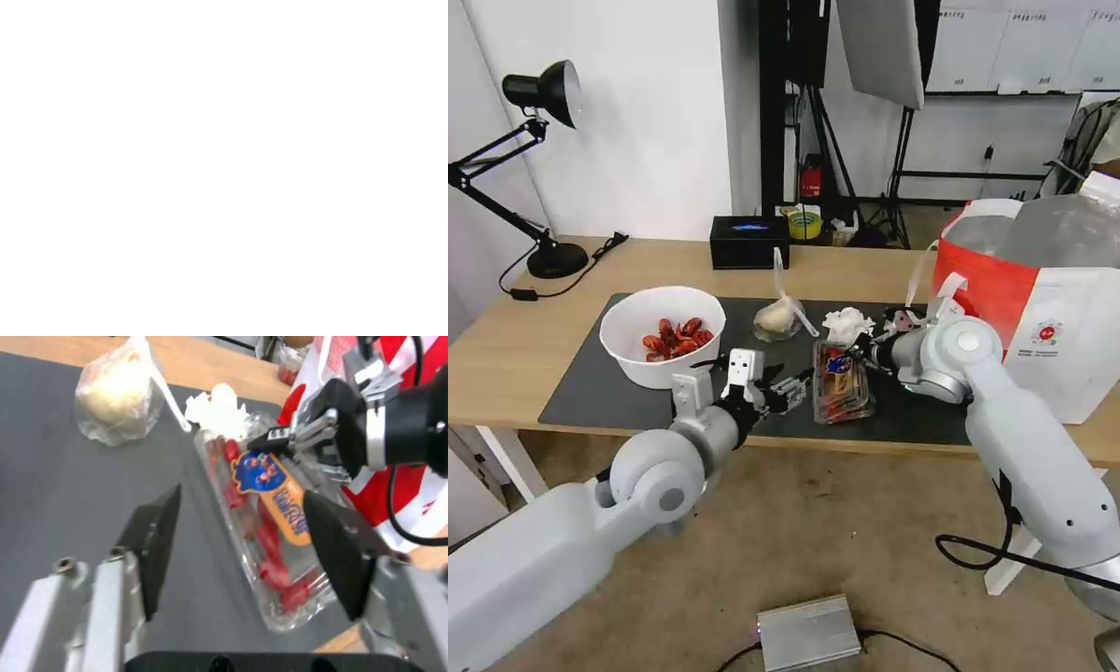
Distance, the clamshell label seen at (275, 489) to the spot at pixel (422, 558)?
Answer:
343 millimeters
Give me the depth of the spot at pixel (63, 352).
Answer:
382 millimeters
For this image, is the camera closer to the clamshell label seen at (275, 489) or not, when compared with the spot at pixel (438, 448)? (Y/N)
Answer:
N
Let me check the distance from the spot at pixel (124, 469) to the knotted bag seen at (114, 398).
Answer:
59 millimeters
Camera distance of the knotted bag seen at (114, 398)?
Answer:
254 millimeters
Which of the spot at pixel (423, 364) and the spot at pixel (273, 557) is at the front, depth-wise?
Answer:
the spot at pixel (273, 557)
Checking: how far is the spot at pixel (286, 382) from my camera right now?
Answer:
723 millimeters
